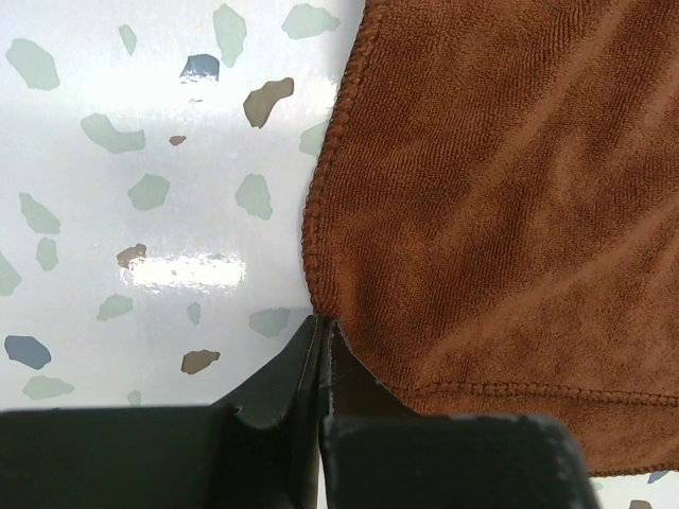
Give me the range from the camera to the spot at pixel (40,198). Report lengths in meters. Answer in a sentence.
The spot at pixel (40,198) sits 0.135 metres from the camera.
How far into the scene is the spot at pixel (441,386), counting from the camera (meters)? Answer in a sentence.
In camera coordinates, the spot at pixel (441,386) has a depth of 0.160 metres.
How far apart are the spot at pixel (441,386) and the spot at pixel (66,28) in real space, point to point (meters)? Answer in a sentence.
The spot at pixel (66,28) lies at a distance from the spot at pixel (441,386) of about 0.174 metres.
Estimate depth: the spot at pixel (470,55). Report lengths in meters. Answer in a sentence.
The depth at the spot at pixel (470,55) is 0.131 metres.
